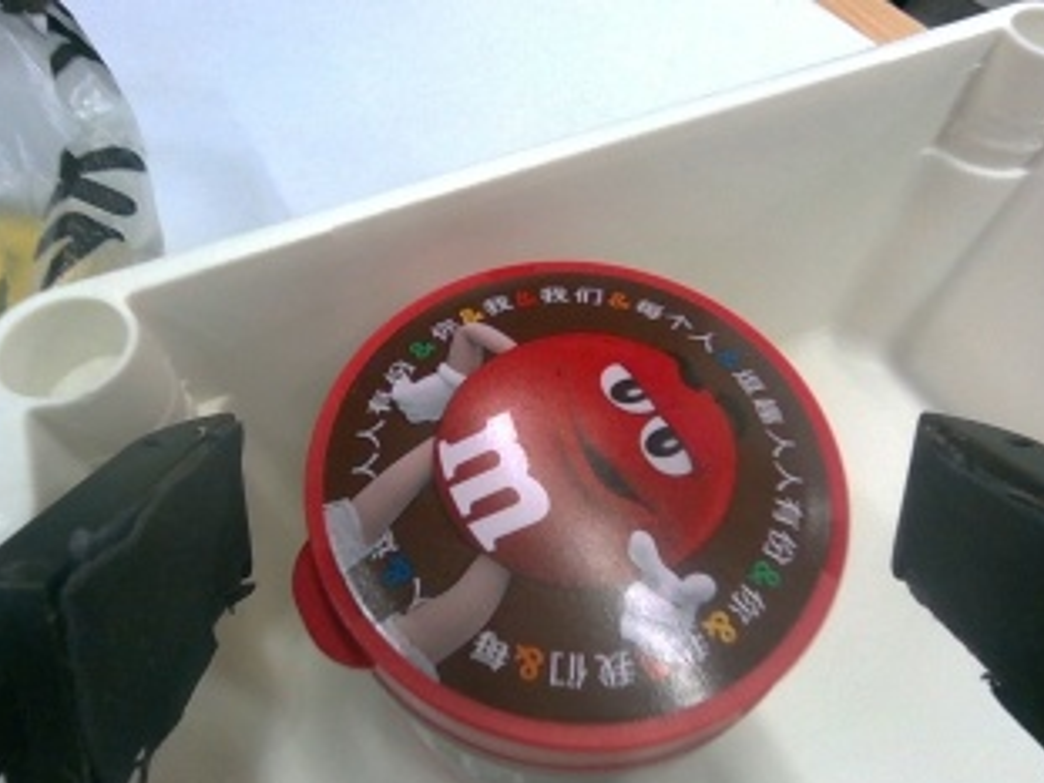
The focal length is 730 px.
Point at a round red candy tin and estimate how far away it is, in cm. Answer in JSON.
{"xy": [572, 559], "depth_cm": 7.8}
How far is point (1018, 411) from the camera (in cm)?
16.6
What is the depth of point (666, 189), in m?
0.124
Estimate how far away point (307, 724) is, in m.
0.137
